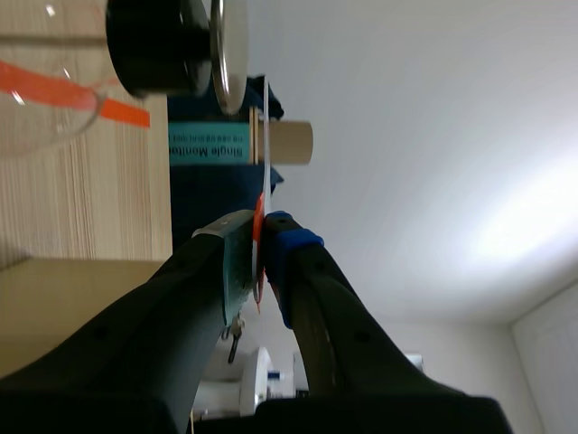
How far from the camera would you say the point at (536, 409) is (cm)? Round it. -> approx. 215 centimetres
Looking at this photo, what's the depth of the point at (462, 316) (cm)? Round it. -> approx. 230 centimetres
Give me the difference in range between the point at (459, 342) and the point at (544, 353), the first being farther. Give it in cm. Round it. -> approx. 33 centimetres
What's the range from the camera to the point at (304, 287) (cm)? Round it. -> approx. 9 centimetres
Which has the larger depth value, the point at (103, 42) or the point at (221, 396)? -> the point at (221, 396)
